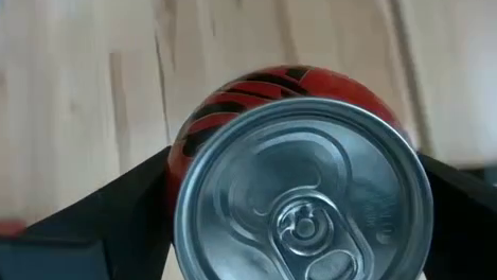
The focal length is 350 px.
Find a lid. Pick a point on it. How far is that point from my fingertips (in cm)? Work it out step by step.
Where the fingertips would meet: pixel (295, 164), depth ~ 10.9 cm
Lid: pixel (304, 213), depth ~ 7.4 cm
Ahead = object depth - fingertip depth = 7.4 - 10.9 = -3.5 cm
Right of the fingertips ~ -0.1 cm
Down from the fingertips ~ 0.4 cm
Straight-line distance = sqrt(ahead**2 + right**2 + down**2) = sqrt((-3.5)**2 + (-0.1)**2 + 0.4**2) = 3.5 cm
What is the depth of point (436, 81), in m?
0.194
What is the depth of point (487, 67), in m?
0.200
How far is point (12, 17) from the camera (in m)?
0.309
